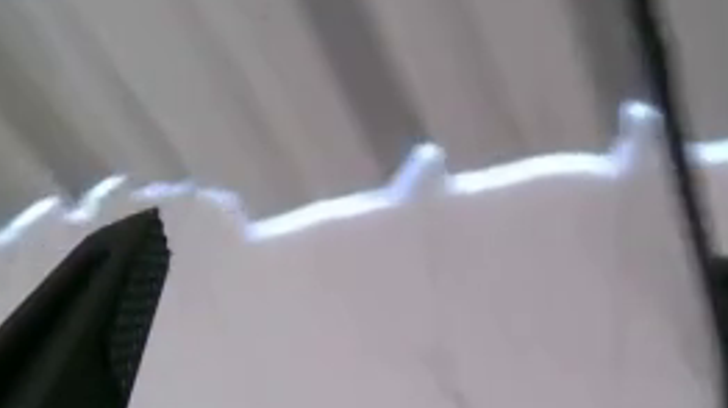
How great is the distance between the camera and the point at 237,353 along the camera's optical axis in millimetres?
1380

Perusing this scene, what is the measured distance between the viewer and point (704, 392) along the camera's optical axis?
3.440ft

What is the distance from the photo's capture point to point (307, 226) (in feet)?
4.96

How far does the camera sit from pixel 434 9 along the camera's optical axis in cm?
128.9

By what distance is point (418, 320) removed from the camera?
4.263ft

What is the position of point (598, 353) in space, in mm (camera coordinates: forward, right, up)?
(1143, 307, -197)

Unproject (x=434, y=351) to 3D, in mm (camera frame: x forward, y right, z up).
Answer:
(1248, 102, -208)

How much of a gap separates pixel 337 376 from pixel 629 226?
1.540 feet

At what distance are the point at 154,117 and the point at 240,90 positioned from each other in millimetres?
194

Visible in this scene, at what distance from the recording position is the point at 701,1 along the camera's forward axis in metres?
1.19

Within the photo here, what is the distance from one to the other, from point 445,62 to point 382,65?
103 mm

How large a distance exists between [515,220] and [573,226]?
93 mm

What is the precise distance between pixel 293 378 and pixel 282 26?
0.52 metres

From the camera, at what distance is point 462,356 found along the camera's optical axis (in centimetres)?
122.2

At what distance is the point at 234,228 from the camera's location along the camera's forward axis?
1.57 metres

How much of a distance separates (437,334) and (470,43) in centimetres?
42.5

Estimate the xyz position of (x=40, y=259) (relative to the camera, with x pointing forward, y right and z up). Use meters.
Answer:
(1.689, -0.584, -0.105)

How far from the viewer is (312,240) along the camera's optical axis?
4.887ft
